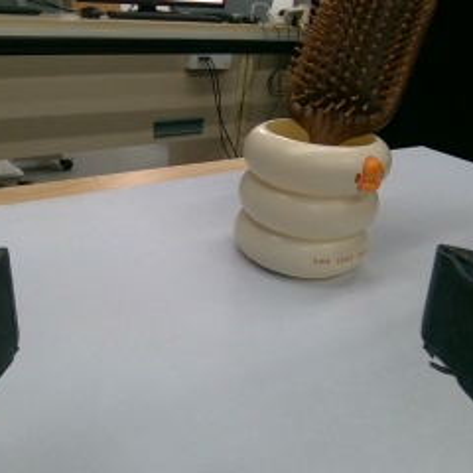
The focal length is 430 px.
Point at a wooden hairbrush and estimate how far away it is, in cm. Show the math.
Pixel: (351, 66)
Endpoints: (302, 44), (405, 83)
Size in the image = √((405 - 302)² + (83 - 44)²) = 110 px
Real size ≈ 7.9 cm
Depth = focal length × real size / size in the image = 430 × 7.9 / 110 = 30.9 cm
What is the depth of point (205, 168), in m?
0.576
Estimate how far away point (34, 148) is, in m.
1.426
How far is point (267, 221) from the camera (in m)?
0.304
